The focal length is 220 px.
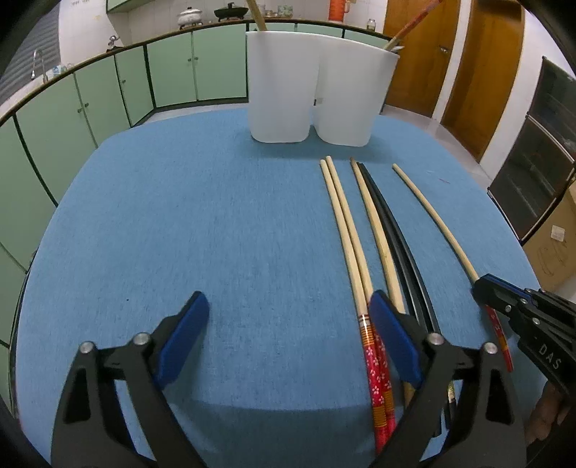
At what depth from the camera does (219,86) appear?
1.509 metres

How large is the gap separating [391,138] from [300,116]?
14.8cm

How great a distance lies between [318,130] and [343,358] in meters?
0.226

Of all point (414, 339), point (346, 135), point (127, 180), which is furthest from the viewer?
point (346, 135)

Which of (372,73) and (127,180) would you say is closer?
(372,73)

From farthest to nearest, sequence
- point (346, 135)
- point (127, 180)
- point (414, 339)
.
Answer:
point (346, 135) > point (127, 180) > point (414, 339)

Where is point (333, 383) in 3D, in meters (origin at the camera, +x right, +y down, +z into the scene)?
(0.022, 0.075, 0.093)

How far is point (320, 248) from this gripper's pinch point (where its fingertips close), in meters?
0.036

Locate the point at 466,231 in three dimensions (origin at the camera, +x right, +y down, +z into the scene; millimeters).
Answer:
(172, -4, 165)

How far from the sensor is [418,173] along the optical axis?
21.5 centimetres

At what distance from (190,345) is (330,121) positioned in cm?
23.2

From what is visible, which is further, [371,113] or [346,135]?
[346,135]

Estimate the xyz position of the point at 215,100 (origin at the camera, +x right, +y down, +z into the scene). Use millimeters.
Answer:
(-656, -1196, 1615)

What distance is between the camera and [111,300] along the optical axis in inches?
4.25

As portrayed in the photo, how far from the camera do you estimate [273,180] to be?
0.606 feet

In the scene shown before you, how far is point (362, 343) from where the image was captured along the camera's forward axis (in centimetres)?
10.6

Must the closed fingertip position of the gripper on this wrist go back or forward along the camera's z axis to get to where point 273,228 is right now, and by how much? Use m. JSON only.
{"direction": "forward", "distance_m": 0.022}

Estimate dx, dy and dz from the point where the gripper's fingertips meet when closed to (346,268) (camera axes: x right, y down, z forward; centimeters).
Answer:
(3.7, -1.4, 0.5)

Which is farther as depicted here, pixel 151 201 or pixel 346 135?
pixel 346 135

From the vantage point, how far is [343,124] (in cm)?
21.0

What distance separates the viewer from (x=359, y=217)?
164mm

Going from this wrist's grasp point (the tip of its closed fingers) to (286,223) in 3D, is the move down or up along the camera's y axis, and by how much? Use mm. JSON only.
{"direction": "up", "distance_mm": 44}

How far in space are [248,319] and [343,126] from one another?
0.208 meters

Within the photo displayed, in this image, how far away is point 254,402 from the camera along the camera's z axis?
3.35 inches

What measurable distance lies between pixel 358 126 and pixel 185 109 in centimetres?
200.6

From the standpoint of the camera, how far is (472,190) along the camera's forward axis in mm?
214

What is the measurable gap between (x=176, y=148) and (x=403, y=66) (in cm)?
263.8
